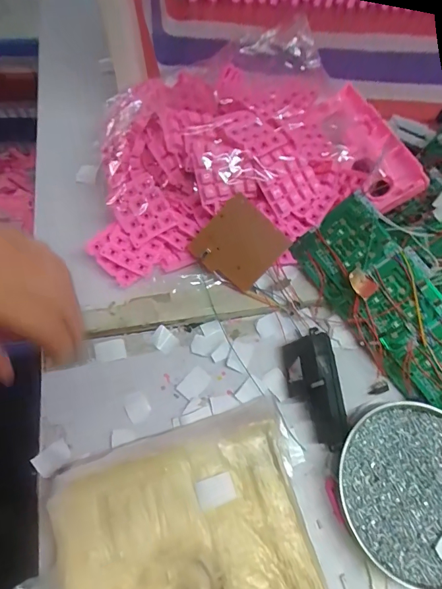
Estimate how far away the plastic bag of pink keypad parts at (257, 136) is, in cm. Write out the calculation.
Endpoints: (88, 254), (376, 111)
Actual size ~ 33.5 cm
Size in pixels = sqrt((376 - 88)**2 + (254 - 111)**2) = 322 px
Focal length ~ 390 px
Distance from the camera = focal length * actual size / size in pixels = 390 * 33.5 / 322 = 40.6 cm
